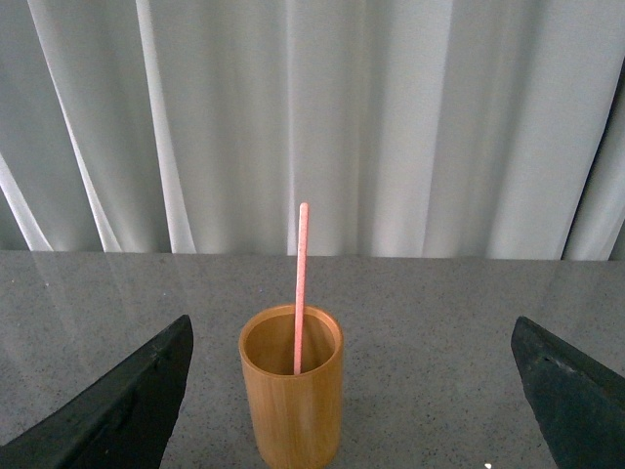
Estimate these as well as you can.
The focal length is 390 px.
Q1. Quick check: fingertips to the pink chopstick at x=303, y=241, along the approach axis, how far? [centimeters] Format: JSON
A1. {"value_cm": 21.2}

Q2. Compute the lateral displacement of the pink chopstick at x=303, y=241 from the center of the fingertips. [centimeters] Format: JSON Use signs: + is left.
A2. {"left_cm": 1.7}

